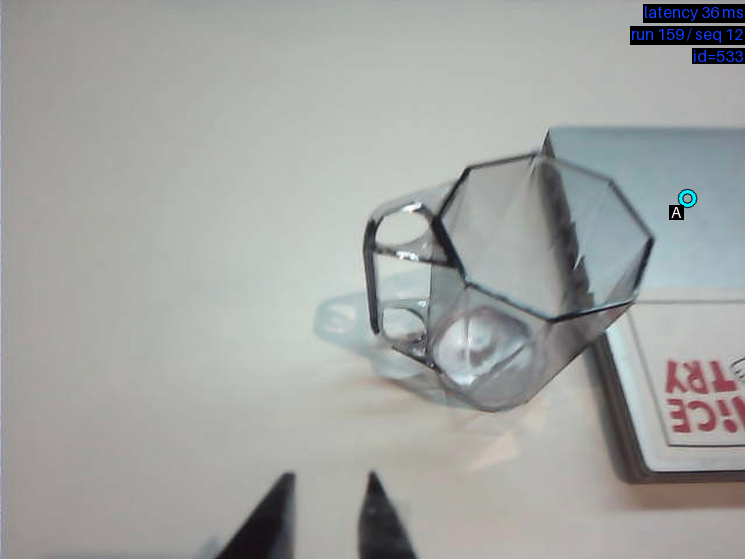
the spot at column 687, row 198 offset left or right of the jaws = 7.6 inches to the right.
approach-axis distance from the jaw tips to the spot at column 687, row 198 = 9.7 inches.
